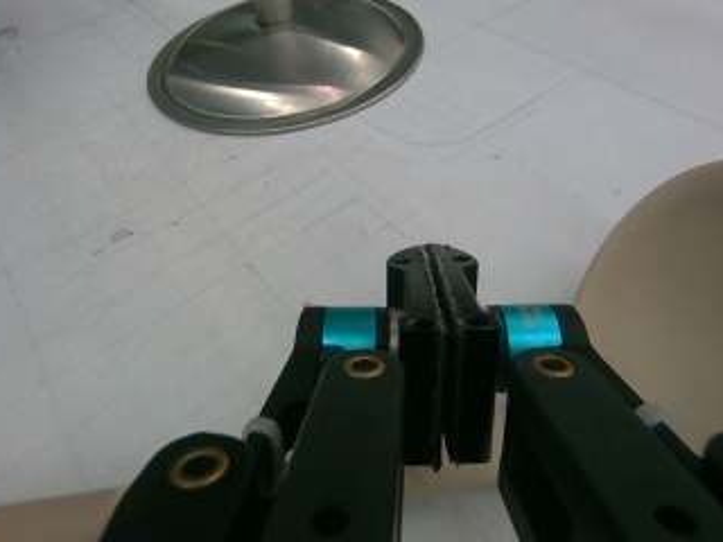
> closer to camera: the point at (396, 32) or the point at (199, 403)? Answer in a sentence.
Weighing the point at (396, 32) against the point at (199, 403) for camera distance, the nearer is the point at (199, 403).
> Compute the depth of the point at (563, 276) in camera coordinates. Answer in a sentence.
The point at (563, 276) appears at a camera distance of 6.0 inches.
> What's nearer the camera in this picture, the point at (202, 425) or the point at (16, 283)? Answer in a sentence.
Of the point at (202, 425) and the point at (16, 283), the one in front from the camera's view is the point at (202, 425).
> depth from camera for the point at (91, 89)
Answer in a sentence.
Looking through the camera, the point at (91, 89) is about 10.4 inches away.
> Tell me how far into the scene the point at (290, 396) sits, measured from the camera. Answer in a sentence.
The depth at the point at (290, 396) is 2.9 inches.
